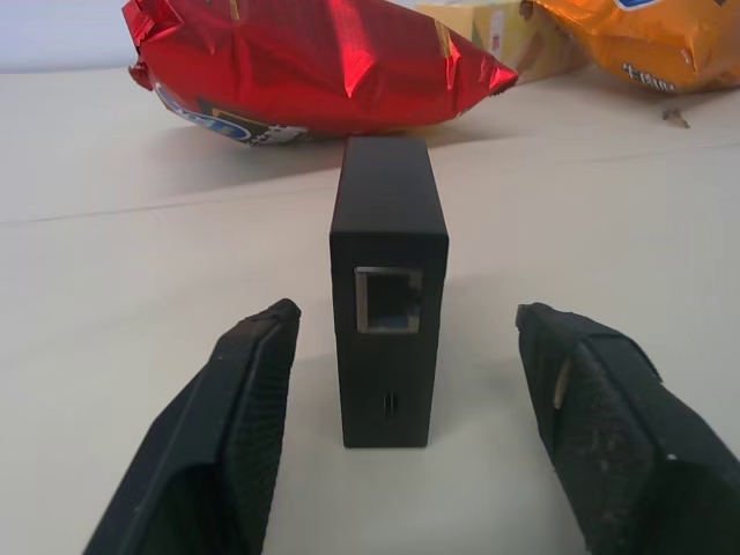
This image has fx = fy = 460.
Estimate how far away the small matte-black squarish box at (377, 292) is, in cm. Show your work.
True size ≈ 2.0 cm
Edge pixels: (333, 292), (442, 292)
Size in pixels = 442 − 333 = 109 px
Distance from the camera = focal length × true size / size in pixels = 460 × 2.0 / 109 = 8.4 cm
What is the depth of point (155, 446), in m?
0.06
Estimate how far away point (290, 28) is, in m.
0.21
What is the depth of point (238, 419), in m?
0.06
